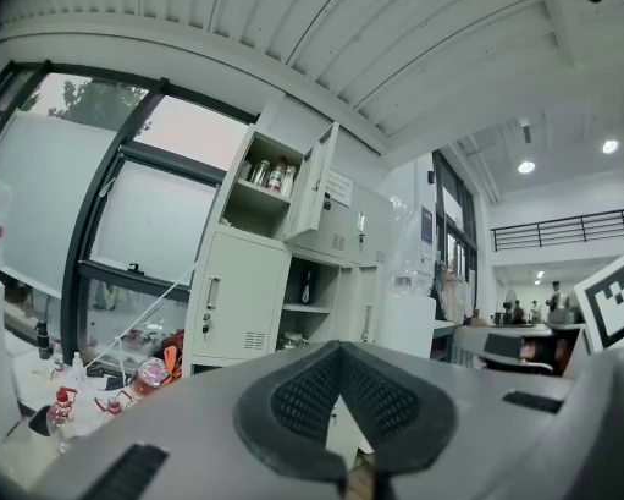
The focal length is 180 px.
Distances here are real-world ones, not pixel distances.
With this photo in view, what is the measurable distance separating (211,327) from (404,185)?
88.03 inches

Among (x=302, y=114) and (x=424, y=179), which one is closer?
(x=302, y=114)

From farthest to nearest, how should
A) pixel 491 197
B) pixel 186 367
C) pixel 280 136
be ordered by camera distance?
pixel 491 197 → pixel 280 136 → pixel 186 367

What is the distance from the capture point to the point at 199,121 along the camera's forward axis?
128.3cm

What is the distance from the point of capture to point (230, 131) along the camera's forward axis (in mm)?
1404

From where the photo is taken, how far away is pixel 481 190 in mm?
4195

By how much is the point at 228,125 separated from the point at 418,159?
237.2 cm

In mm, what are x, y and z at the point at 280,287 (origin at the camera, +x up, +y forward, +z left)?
(-143, 698, 122)

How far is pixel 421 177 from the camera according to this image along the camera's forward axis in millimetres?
2179

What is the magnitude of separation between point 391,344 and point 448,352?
1281mm

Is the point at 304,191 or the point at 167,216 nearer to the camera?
the point at 304,191

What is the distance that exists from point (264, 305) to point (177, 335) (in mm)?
1109

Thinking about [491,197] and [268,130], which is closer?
[268,130]

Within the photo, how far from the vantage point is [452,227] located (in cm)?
312.2

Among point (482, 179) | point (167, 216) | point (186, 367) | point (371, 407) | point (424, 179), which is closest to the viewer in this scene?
point (371, 407)

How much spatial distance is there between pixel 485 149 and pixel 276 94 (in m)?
5.266

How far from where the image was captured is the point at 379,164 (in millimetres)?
1757

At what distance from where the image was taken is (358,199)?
3.063ft

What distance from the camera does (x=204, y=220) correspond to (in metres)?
1.243

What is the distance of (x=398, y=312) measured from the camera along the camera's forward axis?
0.929m

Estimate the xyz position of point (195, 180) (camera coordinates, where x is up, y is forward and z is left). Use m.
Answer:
(0.500, 1.222, 0.854)

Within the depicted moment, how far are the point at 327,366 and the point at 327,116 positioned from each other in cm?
188.4

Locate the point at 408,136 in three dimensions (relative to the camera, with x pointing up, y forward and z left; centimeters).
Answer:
(110.8, 146.1, -89.6)
